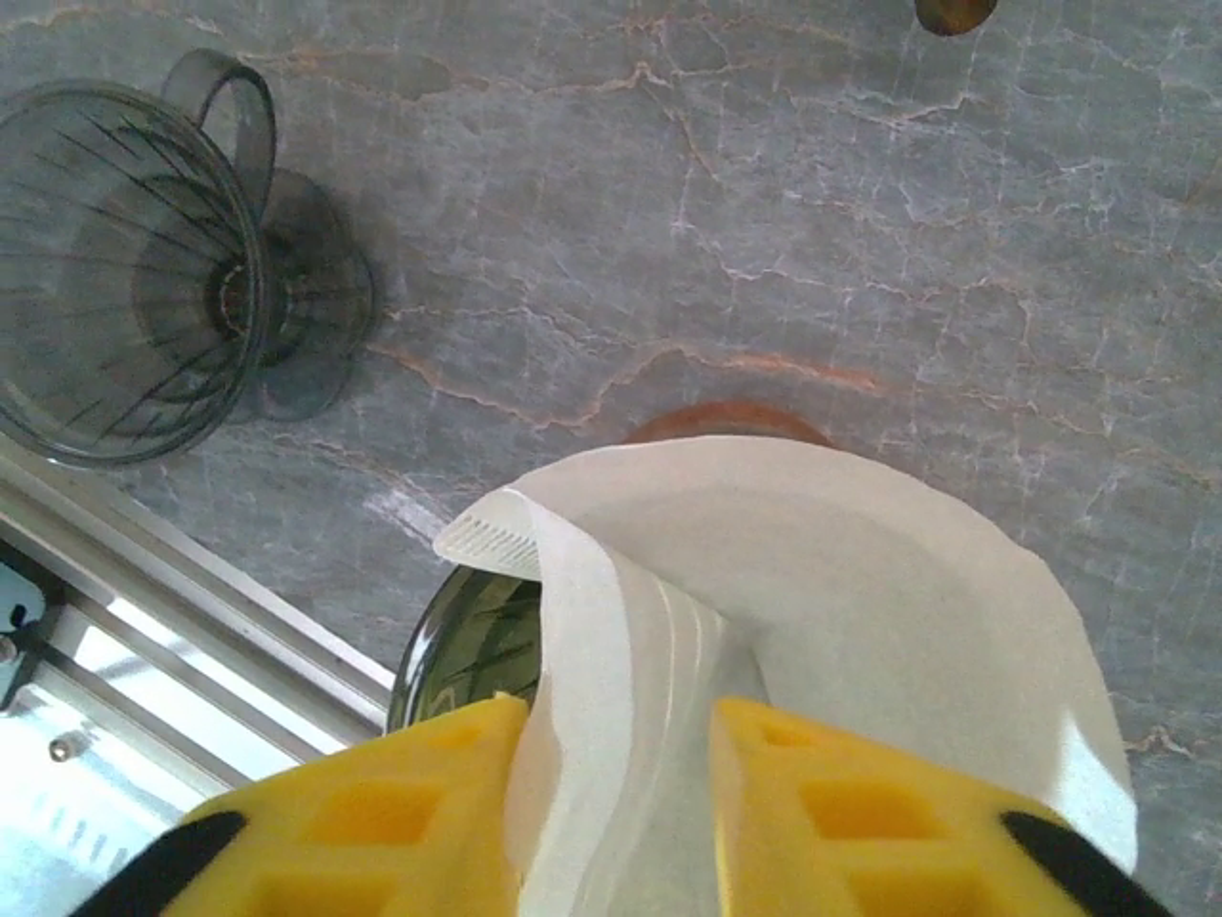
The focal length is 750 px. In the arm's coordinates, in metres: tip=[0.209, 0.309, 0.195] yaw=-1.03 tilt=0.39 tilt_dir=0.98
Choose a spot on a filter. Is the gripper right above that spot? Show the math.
Filter: pixel (802, 574)
Going straight down, the gripper lands at: (621, 733)
Offset right in the picture ≈ 0.025 m
Offset up in the picture ≈ 0.011 m
Picture right, in the arm's axes = (cos(yaw), sin(yaw)) = (cos(-1.03), sin(-1.03)) = (0.515, -0.857)
Picture up, in the arm's axes = (-sin(yaw), cos(yaw)) = (0.857, 0.515)
Move = offset right × picture right + offset up × picture up = 0.025 × (0.515, -0.857) + 0.011 × (0.857, 0.515) = (0.022, -0.016) m
New position = tip + move = (0.209, 0.309) + (0.022, -0.016) = (0.231, 0.293) m
Length of the move = √(0.022² + (-0.016)²) = 0.027 m
Lined up (within 0.02 m)? 0.027 ≥ 0.02, so no
